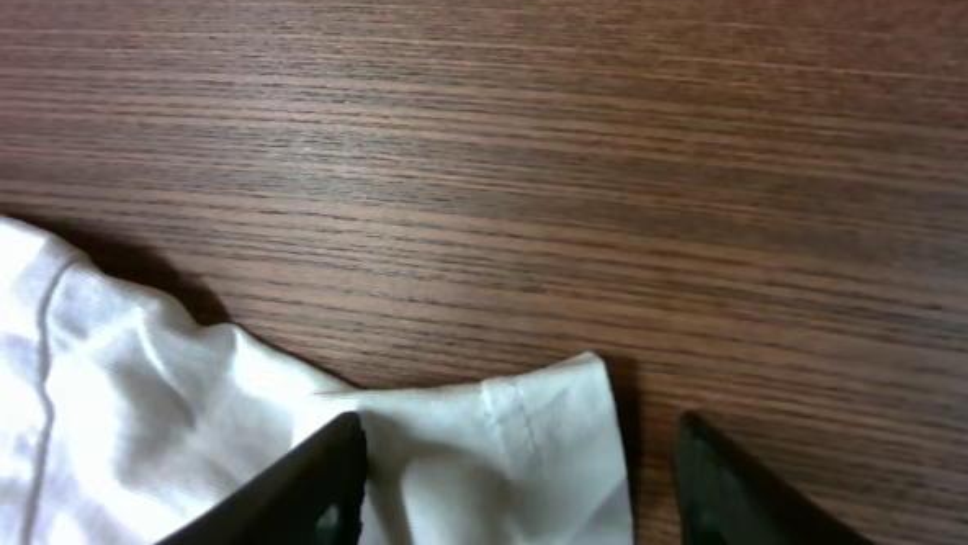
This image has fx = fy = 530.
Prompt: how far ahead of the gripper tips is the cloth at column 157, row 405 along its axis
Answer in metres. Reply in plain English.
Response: The forward offset of the cloth at column 157, row 405 from the gripper's fingertips along the gripper's axis is 0.012 m.

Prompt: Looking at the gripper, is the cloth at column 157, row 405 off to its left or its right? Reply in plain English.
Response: The side of the gripper that the cloth at column 157, row 405 is on is the left.

